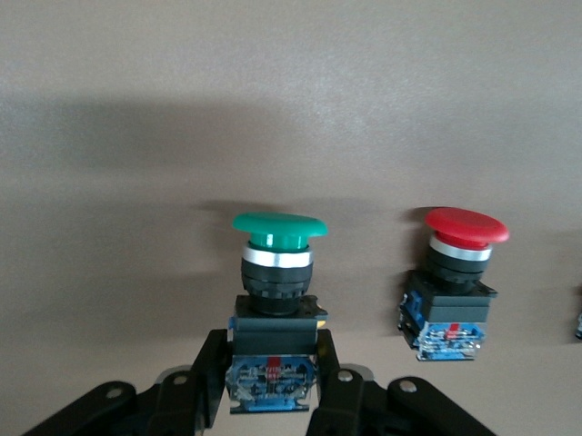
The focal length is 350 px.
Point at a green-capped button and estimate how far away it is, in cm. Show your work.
Location: (275, 232)
Endpoints: (250, 232), (326, 232)
Apparent size = 326 − 250 = 76 px
Physical size ≈ 3.0 cm
Depth = focal length × physical size / apparent size = 350 × 3.0 / 76 = 13.8 cm
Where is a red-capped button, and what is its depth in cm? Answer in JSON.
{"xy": [459, 227], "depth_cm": 16.1}
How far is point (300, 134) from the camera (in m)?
0.17
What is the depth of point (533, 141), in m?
0.18
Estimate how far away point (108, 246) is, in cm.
16.9
